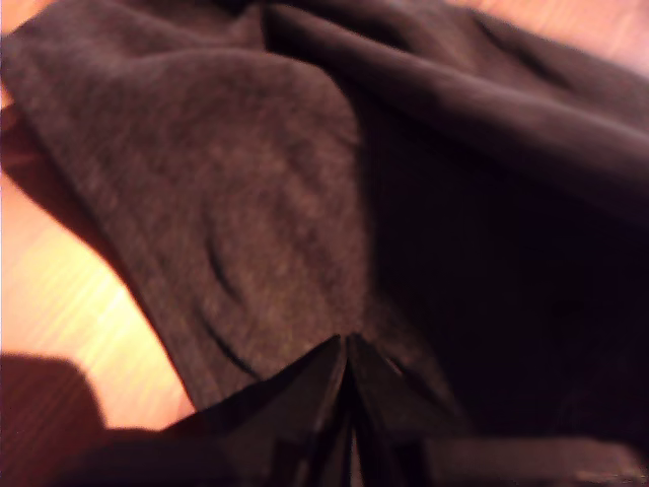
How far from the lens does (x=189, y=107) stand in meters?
0.138

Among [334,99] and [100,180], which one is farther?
[334,99]

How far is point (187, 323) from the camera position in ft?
0.411

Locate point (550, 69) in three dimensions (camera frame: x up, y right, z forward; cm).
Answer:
(7.8, 9.1, 19.6)

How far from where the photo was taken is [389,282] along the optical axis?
15.4 centimetres

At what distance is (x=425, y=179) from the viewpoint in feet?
0.550

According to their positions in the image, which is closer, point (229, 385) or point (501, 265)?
point (229, 385)

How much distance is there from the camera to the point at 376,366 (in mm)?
108

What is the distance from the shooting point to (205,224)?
0.135 m

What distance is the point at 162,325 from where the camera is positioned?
123 millimetres

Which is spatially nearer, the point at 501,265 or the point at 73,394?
the point at 73,394

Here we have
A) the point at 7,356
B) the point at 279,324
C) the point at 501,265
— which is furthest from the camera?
the point at 501,265

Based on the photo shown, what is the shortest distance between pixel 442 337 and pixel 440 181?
5.7 centimetres

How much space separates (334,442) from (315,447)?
0.89 inches

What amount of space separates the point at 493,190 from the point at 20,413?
16.0 cm

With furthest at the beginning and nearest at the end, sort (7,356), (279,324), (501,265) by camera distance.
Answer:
(501,265) > (279,324) > (7,356)

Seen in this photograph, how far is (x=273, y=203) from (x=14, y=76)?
0.075 m

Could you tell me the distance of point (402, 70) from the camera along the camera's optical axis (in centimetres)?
16.4

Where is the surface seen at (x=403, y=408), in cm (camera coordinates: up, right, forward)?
(-3.0, 1.3, 8.8)

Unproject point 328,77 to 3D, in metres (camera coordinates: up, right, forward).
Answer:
(0.060, -0.003, 0.158)

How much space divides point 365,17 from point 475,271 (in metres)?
0.100

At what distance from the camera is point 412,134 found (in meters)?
0.169

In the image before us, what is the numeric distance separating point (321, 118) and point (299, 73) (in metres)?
0.016
